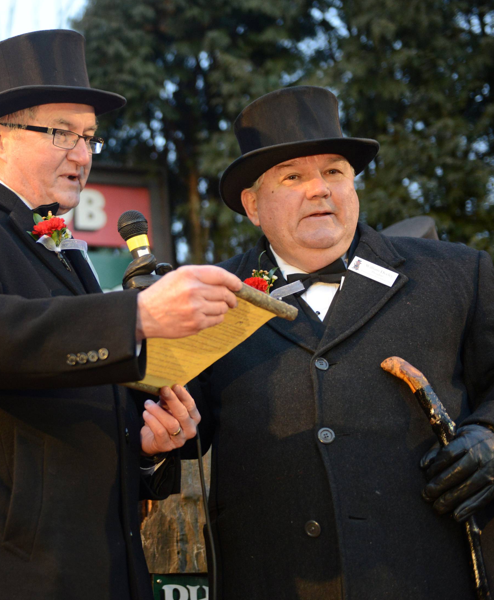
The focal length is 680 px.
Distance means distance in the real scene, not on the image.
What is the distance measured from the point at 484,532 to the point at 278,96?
1.99m

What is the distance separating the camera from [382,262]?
286 cm

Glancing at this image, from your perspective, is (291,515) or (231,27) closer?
(291,515)

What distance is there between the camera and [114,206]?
8901mm

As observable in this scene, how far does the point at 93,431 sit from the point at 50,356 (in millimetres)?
462

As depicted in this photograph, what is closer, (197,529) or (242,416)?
(242,416)

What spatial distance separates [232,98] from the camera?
8184 millimetres

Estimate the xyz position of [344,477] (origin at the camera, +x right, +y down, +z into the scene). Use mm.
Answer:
(343, 620, 2400)

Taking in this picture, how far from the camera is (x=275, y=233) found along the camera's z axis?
3047 mm

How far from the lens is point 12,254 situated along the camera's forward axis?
2087 mm

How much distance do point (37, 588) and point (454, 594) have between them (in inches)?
54.0

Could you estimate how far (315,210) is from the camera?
292cm

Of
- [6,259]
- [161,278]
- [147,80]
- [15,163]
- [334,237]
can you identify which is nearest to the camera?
[161,278]

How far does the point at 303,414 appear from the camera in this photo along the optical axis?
99.7 inches

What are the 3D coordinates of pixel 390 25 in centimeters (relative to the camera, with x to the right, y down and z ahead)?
(151, -290, 720)

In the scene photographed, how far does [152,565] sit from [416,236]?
8.95 feet

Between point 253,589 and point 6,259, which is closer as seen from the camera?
point 6,259

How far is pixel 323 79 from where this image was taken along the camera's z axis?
7487 mm

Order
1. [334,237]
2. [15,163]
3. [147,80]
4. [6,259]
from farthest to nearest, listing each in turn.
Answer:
[147,80], [334,237], [15,163], [6,259]

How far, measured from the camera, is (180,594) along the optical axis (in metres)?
3.05

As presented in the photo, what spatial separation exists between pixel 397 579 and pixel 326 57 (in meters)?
7.42

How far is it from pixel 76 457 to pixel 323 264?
142 centimetres

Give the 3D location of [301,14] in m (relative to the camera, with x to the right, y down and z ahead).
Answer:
(0.68, -3.57, 8.51)
